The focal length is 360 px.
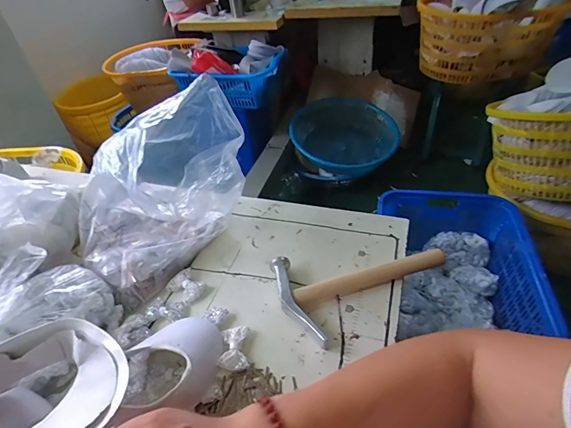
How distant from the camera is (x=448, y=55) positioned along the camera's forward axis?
142.2cm

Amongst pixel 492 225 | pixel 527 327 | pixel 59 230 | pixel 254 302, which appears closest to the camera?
pixel 254 302

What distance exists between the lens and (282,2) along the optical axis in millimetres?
1715

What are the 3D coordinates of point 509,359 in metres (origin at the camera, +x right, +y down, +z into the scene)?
(0.184, 0.120, 0.292)

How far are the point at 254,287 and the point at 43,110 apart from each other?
6.335ft

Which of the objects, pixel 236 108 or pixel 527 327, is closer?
pixel 527 327

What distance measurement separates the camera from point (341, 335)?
44.1 cm

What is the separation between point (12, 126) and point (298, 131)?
1.486 m

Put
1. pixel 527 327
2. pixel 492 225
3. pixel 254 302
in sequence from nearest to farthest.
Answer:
pixel 254 302, pixel 527 327, pixel 492 225

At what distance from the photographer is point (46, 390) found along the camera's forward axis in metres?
0.410

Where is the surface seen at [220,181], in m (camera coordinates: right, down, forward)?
(-0.093, -0.047, 0.512)

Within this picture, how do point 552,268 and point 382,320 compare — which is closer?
point 382,320

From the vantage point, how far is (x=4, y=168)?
68.2 cm

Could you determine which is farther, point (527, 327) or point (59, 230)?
point (527, 327)

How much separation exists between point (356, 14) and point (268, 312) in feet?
5.346

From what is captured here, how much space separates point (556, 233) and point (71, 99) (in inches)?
99.63

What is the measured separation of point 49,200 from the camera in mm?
578

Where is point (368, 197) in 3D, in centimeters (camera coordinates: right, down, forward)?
(43.3, -8.4, 186.2)

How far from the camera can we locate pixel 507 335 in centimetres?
30.7

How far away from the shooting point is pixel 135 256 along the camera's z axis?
0.522 metres

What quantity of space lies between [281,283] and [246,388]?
13.4cm

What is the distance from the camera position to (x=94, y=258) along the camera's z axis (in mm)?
533

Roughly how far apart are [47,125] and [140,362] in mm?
1944
